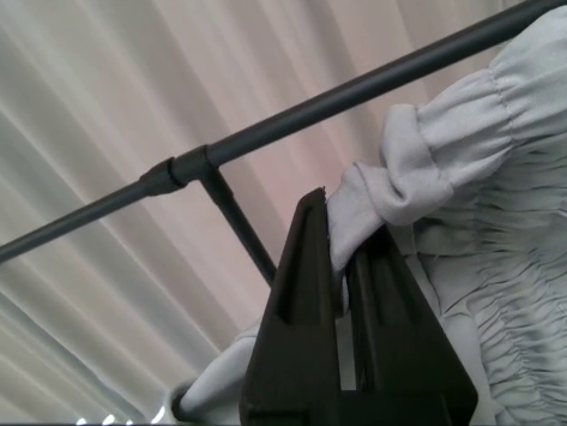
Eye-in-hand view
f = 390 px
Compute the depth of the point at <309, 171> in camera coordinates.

118 cm

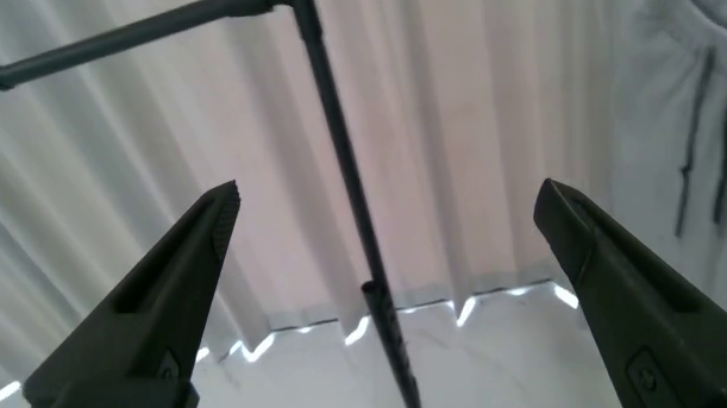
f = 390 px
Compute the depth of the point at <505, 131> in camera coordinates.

114 cm

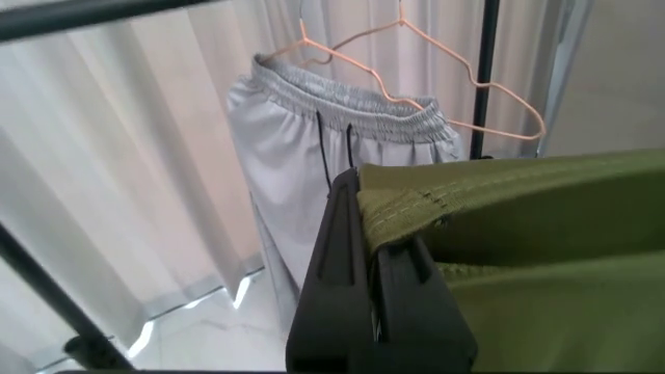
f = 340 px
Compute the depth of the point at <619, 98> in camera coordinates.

118 cm

